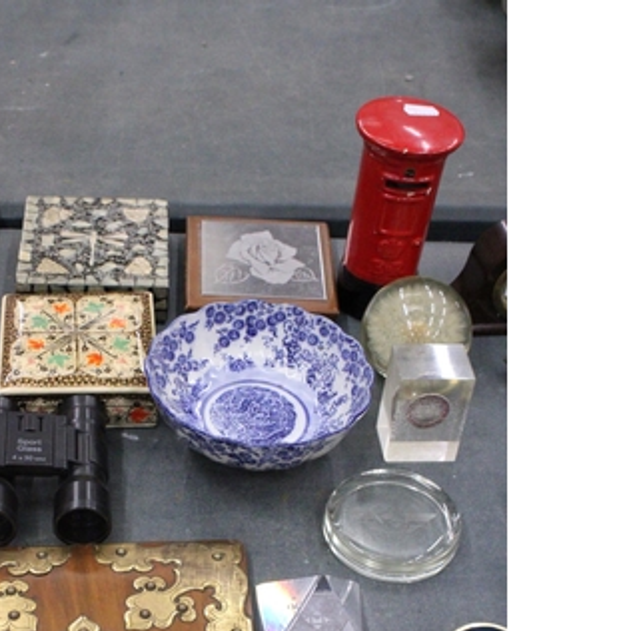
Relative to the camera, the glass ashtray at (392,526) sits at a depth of 41in.
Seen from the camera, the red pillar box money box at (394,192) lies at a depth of 44in.
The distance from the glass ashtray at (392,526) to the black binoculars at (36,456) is 10in.
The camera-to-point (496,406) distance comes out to 45in.
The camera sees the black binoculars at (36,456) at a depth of 40in.
